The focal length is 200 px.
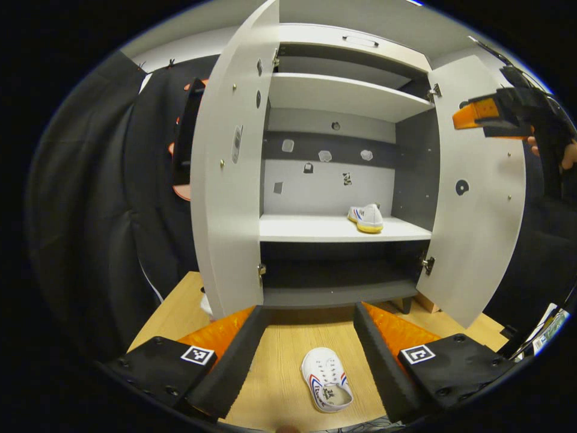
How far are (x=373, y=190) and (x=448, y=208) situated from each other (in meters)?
0.362

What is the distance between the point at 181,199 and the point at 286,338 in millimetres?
780

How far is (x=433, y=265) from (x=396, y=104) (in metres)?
0.579

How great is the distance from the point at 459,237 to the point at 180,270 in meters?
1.164

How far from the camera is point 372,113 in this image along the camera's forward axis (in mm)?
577

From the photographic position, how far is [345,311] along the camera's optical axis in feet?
1.734

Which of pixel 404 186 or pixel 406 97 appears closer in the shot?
pixel 406 97

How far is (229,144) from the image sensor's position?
0.204 meters

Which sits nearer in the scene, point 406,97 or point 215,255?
point 215,255

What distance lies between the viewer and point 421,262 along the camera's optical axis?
1.488ft

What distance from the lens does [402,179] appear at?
0.610 m

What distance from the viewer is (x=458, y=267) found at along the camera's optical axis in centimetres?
29.3

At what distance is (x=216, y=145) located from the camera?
167mm

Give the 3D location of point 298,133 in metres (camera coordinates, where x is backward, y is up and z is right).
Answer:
(-0.633, 0.337, 0.029)

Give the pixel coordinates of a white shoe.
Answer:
(326, 379)

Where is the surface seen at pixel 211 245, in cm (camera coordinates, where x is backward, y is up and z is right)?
(-17.1, -3.1, -7.4)

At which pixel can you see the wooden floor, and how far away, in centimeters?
(279, 361), 33.7 centimeters

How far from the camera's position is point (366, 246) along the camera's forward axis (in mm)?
665

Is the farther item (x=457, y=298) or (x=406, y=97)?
(x=406, y=97)

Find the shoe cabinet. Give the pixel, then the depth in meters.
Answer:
(339,96), 0.486 meters
